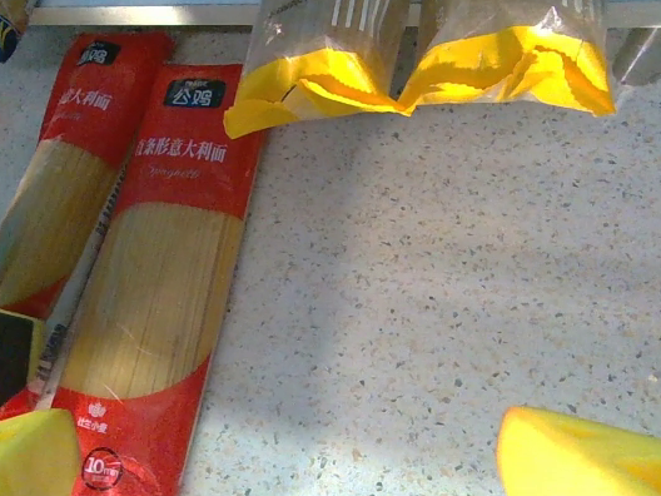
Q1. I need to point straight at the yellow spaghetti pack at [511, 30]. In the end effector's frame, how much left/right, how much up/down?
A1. 86 mm to the right, then 66 mm up.

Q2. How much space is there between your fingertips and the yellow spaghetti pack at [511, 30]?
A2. Approx. 172 mm.

